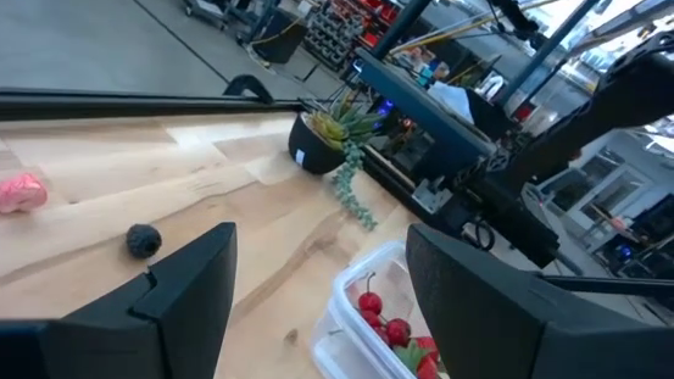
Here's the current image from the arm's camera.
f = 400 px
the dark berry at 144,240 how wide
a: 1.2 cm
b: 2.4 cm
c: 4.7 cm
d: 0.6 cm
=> b
